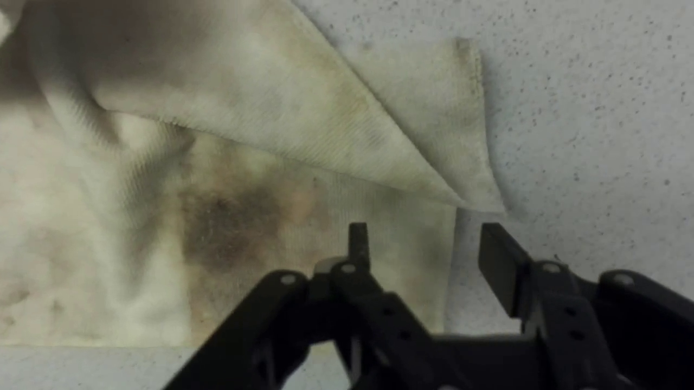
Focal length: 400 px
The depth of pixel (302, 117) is 0.21 meters.
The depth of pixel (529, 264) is 0.13 meters.
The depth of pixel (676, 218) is 0.23 meters.
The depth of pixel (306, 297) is 0.12 meters.
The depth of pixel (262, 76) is 0.20 meters.
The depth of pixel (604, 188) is 0.22 meters.
